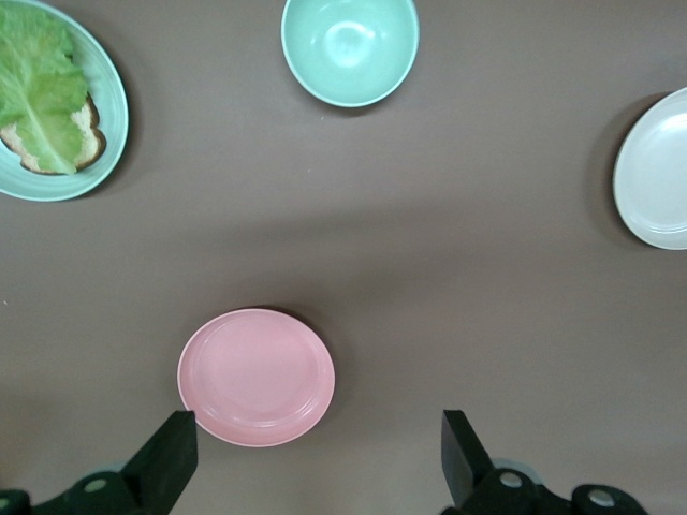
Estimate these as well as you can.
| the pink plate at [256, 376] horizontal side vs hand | Left |
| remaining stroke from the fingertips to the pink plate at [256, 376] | 38 cm |
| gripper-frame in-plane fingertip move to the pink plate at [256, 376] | Left by 11 cm / down by 12 cm |
